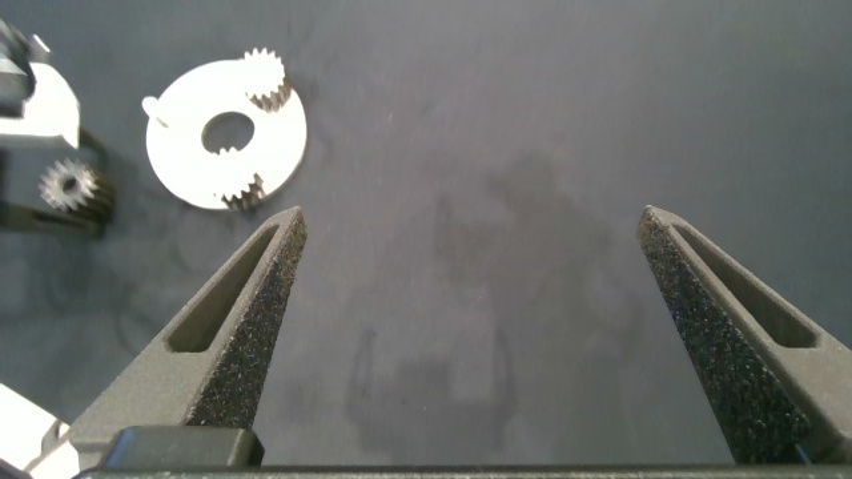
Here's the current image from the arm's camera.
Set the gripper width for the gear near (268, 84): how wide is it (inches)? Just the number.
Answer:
1.3
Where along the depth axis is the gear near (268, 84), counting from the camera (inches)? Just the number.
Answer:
14.3
